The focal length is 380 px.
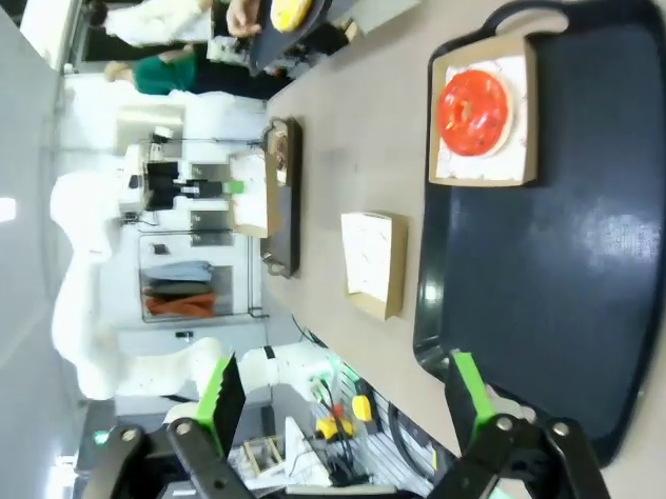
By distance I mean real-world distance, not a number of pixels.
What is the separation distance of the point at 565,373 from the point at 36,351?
359.8cm

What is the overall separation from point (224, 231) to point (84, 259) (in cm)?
348.0

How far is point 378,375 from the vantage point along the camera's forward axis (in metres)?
0.58

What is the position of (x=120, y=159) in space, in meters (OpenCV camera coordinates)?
(-2.144, -0.916, 3.388)

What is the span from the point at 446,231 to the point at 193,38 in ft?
6.90

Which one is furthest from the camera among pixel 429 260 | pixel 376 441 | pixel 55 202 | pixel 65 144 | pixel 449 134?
pixel 65 144

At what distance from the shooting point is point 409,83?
48.4 centimetres

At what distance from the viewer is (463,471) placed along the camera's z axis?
72mm

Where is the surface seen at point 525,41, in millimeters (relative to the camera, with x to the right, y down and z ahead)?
(169, -185, 273)

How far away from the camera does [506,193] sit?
347 mm

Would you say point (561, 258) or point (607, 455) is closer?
point (607, 455)

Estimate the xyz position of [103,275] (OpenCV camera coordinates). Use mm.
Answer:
(-2334, 252, 3414)

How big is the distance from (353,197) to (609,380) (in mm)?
482

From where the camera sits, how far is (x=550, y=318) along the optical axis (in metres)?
0.30

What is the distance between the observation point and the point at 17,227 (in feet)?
7.55

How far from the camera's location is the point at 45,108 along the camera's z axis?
8.841 feet

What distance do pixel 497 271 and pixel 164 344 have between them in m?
4.05

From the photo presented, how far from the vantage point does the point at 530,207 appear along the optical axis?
1.049 feet

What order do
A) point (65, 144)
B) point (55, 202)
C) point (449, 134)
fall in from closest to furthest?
1. point (449, 134)
2. point (55, 202)
3. point (65, 144)

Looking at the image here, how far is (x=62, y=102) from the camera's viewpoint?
300.2 cm

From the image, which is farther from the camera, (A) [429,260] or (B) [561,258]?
(A) [429,260]

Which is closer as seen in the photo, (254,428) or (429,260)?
(429,260)

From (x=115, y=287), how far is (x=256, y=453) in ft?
7.07
